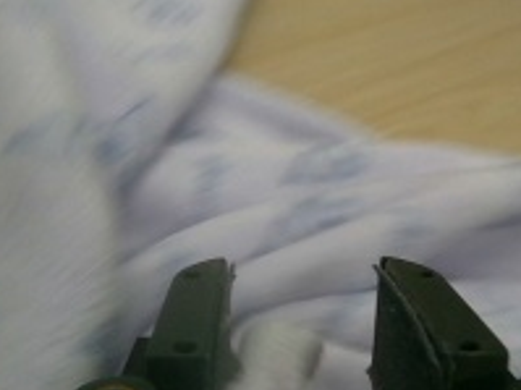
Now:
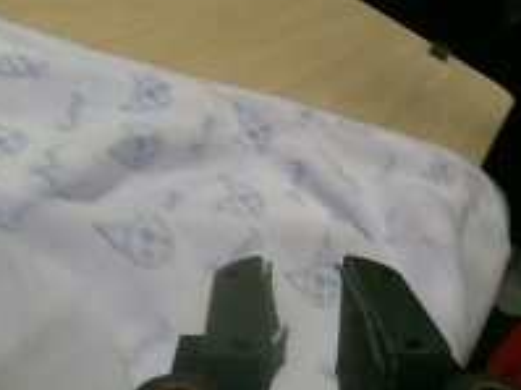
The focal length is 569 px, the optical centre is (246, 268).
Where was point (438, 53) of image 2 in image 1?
out of view
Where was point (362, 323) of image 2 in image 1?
on the gripper
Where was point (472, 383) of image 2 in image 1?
on the gripper
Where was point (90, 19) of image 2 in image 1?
out of view
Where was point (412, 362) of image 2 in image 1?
on the gripper
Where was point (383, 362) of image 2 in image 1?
on the gripper
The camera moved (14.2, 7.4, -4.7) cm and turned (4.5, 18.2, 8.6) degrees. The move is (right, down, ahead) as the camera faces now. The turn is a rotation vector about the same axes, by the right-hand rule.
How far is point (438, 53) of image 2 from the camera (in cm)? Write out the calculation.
Match in image 1: out of view, so can't triangulate
Depth ~ 56.5 cm
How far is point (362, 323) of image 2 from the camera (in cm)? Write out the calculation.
Match in image 1: it moves with the camera, so can't triangulate
Depth ~ 8.5 cm
